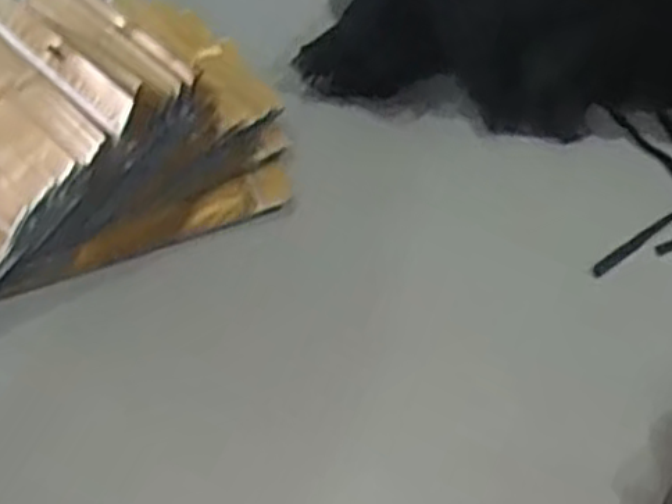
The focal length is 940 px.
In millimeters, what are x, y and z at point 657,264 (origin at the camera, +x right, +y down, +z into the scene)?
(213, 8, 604)

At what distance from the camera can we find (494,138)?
71.2cm

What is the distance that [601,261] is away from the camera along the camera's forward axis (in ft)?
2.004

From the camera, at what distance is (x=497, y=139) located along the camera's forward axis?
2.328 feet

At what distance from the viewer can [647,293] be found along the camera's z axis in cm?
59.1

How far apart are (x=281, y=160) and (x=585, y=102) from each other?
23.8 cm

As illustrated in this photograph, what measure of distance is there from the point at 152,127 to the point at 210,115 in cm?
5.4

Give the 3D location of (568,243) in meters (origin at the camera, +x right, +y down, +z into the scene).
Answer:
(0.158, -0.006, 0.625)

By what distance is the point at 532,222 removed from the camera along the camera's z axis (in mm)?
641

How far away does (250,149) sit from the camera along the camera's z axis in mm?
733

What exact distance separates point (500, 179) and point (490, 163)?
20 mm

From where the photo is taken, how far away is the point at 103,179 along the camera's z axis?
68.3cm

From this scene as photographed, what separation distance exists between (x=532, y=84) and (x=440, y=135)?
85mm

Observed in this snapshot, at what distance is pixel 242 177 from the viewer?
719 mm

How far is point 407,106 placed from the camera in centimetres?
76.4

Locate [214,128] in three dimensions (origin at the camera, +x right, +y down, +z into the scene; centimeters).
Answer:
(-9.2, -9.5, 72.9)

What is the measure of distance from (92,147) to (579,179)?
34.0 centimetres
